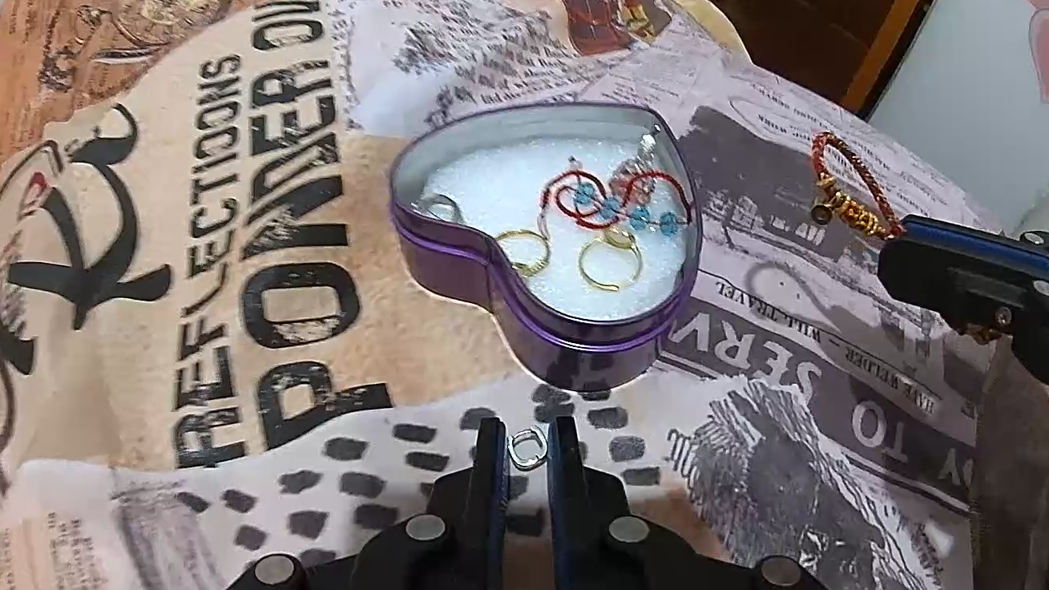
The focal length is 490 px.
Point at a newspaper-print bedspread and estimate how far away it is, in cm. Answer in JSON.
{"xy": [206, 369], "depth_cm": 12.2}
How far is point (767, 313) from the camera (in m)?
0.154
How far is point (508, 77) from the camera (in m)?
0.235
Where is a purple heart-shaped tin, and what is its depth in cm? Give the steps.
Position in the image: (455, 261)
Edge pixels: (408, 265), (699, 231)
Size in pixels = √((699 - 408)² + (265 - 231)²) = 293 px
Physical size ≈ 9.0 cm
Depth = focal length · physical size / size in pixels = 490 · 9.0 / 293 = 15.1 cm
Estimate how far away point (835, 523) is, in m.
0.114
